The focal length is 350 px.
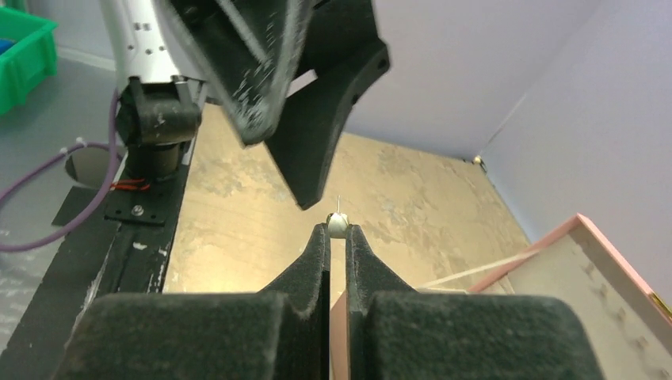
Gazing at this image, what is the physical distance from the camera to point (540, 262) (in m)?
0.40

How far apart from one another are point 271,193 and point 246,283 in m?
0.17

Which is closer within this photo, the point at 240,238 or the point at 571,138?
the point at 240,238

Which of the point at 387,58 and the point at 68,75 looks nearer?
the point at 387,58

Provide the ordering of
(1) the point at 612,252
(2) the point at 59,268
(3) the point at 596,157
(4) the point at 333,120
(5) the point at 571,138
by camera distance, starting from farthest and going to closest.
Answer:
(5) the point at 571,138 → (3) the point at 596,157 → (2) the point at 59,268 → (1) the point at 612,252 → (4) the point at 333,120

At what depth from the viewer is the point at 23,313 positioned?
325mm

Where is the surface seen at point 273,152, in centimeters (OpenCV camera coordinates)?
(-4.0, -2.5, 19.7)

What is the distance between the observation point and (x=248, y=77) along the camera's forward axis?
13.2 cm

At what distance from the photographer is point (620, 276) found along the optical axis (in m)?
0.33

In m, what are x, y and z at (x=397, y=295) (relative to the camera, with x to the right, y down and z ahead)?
(0.006, 0.010, 0.035)

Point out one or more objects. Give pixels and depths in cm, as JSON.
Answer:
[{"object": "small stud", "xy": [337, 225], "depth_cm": 13.9}]

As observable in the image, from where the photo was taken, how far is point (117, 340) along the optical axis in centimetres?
3.2

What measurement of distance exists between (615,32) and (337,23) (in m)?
0.77

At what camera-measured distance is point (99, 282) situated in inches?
14.67

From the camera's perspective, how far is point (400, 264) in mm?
563

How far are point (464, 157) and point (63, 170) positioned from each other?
905 millimetres

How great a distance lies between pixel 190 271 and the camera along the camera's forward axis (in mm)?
425

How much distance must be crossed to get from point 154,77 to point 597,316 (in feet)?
1.79
